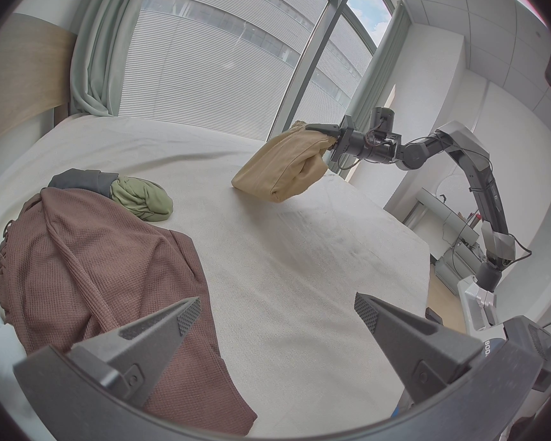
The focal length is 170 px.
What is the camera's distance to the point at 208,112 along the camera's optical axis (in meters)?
1.046

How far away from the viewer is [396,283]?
1.301 ft

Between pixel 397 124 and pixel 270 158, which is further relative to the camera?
pixel 397 124

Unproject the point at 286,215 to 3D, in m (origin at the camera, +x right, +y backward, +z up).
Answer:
(0.030, -0.455, 0.015)

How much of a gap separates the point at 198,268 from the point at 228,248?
0.071 m

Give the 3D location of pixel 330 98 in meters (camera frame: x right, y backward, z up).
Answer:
(0.568, -1.408, 1.251)

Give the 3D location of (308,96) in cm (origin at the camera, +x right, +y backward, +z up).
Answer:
(31.5, -129.8, 115.8)

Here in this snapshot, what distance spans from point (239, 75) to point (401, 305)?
62.22 inches

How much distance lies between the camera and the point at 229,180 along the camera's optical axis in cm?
48.5

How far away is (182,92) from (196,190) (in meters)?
1.020

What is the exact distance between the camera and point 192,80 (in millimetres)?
829

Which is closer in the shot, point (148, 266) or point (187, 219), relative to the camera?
point (148, 266)

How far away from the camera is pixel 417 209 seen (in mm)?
1903

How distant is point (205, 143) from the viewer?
0.702 metres

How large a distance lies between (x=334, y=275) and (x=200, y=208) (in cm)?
32.1

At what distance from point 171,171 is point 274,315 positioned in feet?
1.417

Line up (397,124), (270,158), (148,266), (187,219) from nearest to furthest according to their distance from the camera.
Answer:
(148,266) → (187,219) → (270,158) → (397,124)

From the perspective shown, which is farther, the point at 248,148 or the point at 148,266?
the point at 248,148

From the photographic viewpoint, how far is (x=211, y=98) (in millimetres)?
986

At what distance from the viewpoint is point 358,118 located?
5.373 feet

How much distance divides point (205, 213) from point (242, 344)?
0.832 ft

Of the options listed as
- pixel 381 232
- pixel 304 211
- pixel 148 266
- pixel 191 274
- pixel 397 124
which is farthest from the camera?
pixel 397 124

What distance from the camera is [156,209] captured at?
256 mm
